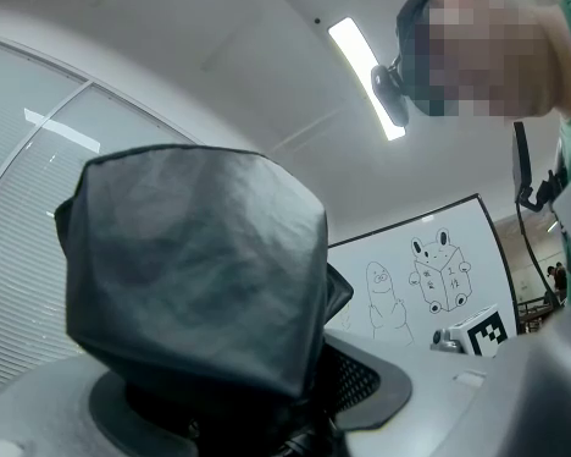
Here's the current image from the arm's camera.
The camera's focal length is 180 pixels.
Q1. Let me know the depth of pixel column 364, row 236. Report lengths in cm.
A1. about 102.1 cm

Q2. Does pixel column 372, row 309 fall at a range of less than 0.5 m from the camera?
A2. no

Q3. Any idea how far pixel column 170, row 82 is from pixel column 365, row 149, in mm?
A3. about 2244 mm

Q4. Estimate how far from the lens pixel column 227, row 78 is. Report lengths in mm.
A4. about 1641 mm

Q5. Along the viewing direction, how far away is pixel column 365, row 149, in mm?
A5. about 2242 mm

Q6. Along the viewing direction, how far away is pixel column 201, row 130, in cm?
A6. about 129.0 cm

